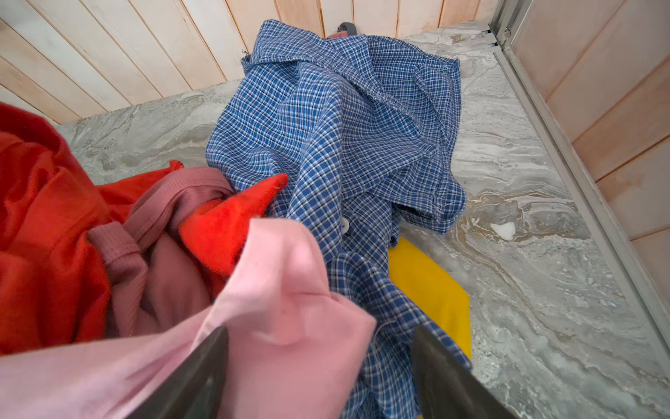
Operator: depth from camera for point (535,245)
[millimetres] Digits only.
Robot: 224
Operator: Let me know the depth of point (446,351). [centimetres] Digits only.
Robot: 7.7
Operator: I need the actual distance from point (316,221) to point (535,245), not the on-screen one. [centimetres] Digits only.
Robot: 22.9
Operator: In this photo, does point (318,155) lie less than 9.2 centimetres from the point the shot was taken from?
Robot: No
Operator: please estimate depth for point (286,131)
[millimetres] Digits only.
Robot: 220
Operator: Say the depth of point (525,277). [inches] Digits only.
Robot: 8.5
